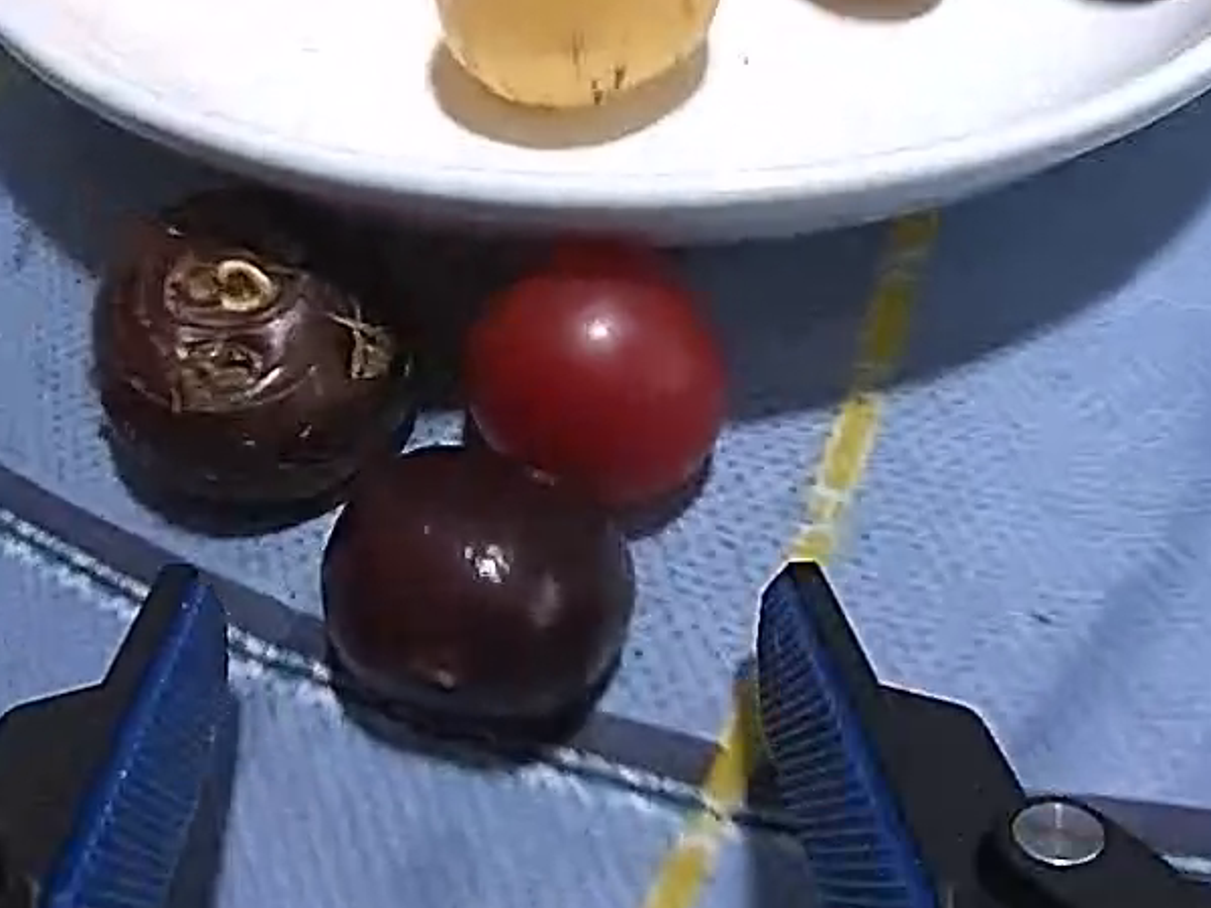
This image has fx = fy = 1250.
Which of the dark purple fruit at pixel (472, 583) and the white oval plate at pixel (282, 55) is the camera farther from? The white oval plate is farther.
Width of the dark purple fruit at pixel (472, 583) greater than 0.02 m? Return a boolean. True
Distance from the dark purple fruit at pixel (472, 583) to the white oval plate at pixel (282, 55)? Straight line: 10.2 cm.
